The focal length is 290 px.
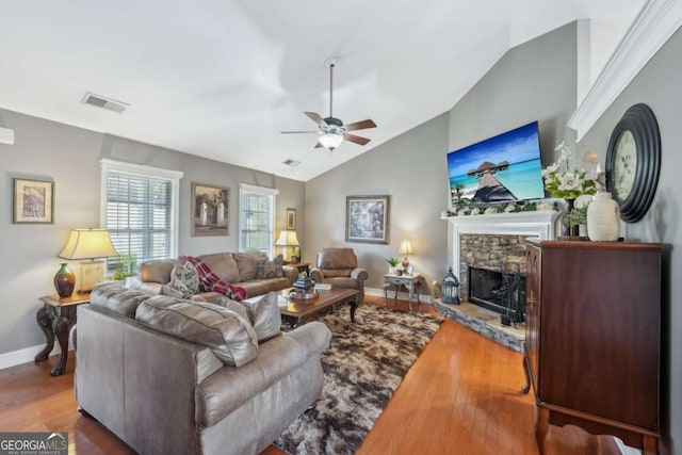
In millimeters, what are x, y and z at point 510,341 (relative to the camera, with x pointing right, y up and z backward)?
(2016, -1352, -3430)

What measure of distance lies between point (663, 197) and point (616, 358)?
88 cm

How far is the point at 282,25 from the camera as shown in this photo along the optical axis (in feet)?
8.63

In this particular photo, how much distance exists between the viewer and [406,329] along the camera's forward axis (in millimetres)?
4012

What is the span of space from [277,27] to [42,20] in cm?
172

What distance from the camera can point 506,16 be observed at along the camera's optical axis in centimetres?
321

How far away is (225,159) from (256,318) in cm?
395

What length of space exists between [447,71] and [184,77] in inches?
130

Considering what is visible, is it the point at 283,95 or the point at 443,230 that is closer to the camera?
the point at 283,95

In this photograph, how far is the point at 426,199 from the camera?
5.55m

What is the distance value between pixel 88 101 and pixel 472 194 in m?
4.95

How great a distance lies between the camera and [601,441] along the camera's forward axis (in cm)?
201

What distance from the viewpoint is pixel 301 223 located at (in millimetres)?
6969

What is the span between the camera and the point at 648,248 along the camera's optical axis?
4.77 feet

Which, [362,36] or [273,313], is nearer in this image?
[273,313]

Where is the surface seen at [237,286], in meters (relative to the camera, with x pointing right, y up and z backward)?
(-1.52, -0.85, -4.22)

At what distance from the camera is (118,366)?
178cm

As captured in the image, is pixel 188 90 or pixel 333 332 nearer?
pixel 188 90

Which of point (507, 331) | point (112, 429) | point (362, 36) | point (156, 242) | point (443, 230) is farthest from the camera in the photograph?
point (443, 230)

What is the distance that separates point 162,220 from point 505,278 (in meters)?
4.99

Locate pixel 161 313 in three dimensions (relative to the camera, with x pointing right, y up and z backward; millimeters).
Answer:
(-1020, -490, -1643)

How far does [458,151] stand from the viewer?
462 centimetres

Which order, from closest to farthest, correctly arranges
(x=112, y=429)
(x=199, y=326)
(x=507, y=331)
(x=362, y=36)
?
(x=199, y=326) < (x=112, y=429) < (x=362, y=36) < (x=507, y=331)
